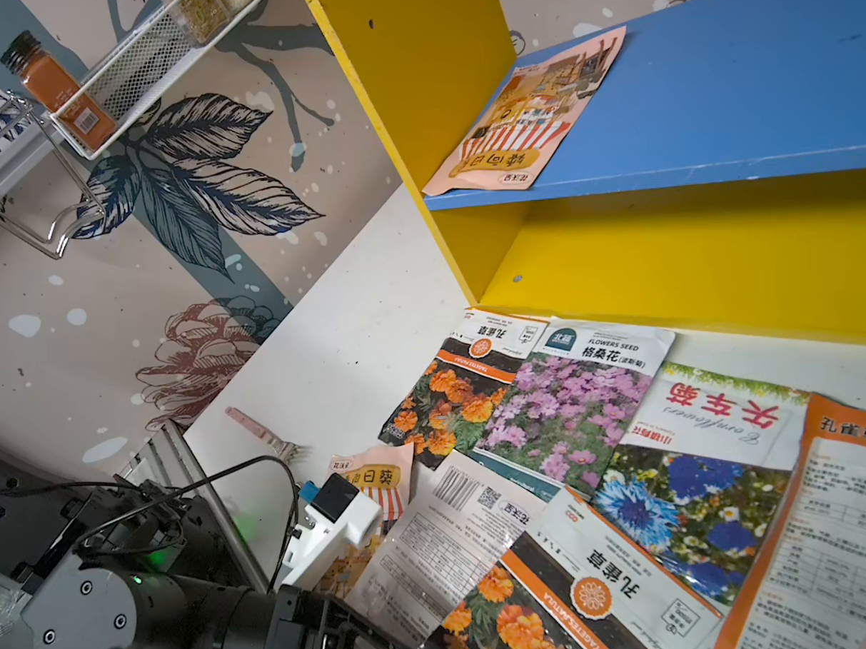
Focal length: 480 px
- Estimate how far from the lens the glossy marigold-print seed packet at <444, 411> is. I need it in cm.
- That's 48.0 centimetres.
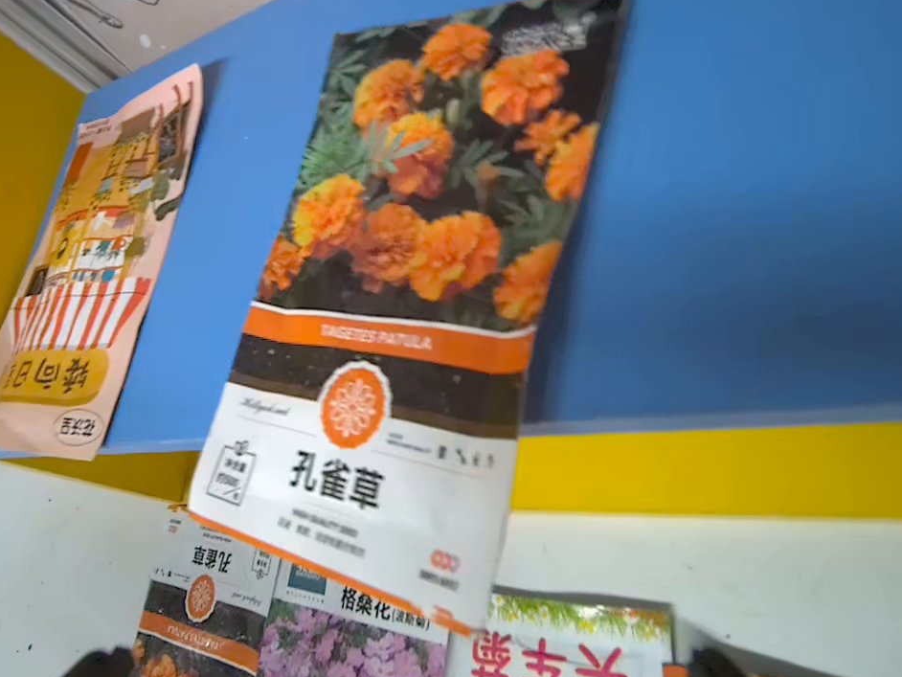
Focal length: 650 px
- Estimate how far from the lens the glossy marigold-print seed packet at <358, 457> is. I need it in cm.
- That's 18.1 centimetres.
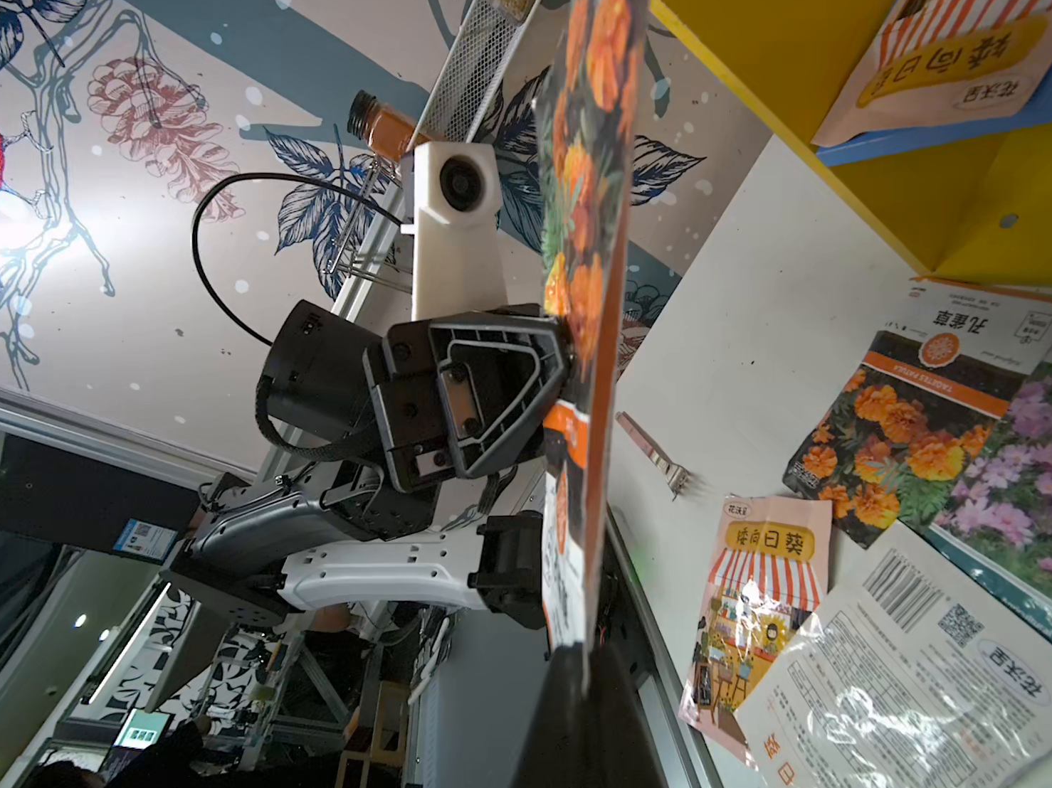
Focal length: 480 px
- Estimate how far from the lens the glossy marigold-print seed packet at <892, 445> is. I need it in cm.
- That's 32.3 centimetres.
